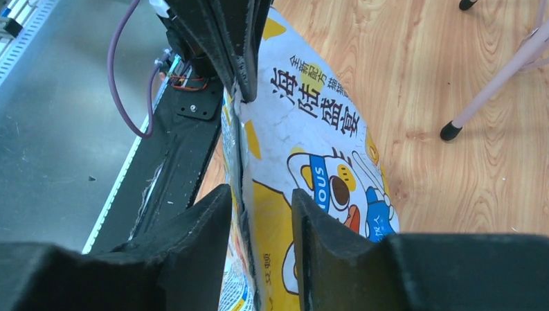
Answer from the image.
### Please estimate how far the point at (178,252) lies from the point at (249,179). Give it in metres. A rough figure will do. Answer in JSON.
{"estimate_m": 0.09}

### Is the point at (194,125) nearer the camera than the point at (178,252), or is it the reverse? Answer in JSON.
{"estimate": "point at (178,252)"}

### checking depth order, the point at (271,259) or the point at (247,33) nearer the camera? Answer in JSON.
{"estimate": "point at (247,33)"}

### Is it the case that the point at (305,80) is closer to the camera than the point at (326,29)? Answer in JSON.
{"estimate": true}

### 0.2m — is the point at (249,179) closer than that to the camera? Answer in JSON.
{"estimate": true}

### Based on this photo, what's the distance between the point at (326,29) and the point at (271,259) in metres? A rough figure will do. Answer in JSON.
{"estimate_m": 0.46}

